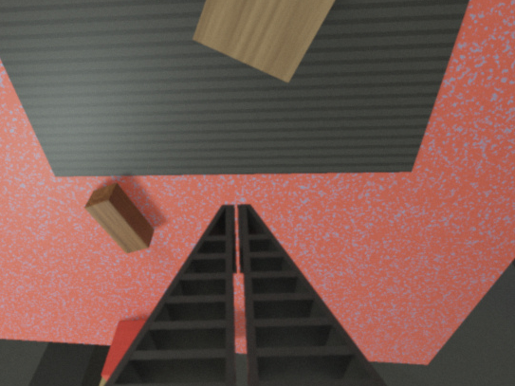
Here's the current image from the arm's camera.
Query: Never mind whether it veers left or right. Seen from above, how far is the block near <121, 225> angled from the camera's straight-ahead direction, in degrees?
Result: 20
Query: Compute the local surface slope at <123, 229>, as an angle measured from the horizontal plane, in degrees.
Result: 0
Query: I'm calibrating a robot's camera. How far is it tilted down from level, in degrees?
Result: 50
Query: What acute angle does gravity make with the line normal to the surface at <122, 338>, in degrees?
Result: 90
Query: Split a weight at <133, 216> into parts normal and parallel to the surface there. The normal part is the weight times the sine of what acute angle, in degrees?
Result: 0
